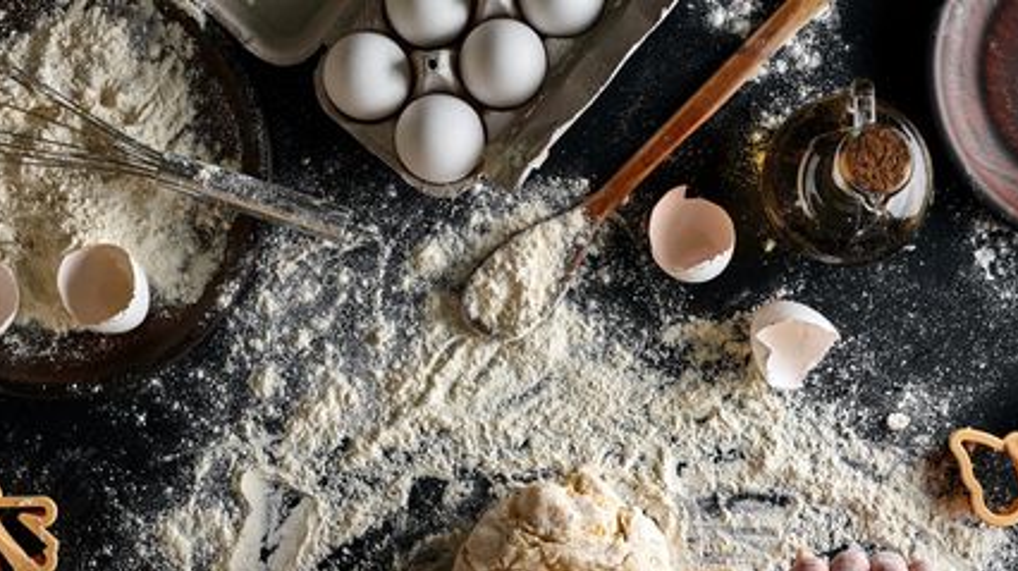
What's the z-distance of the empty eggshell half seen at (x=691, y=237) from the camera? Its depth is about 119.9cm.
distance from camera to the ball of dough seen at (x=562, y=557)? Maybe 114.8cm.
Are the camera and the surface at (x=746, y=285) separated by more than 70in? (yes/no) no
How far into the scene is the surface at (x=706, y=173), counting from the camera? 120.8cm, roughly.
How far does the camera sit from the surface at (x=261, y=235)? Its depth is about 119.8cm.
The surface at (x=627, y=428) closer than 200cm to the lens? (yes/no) yes
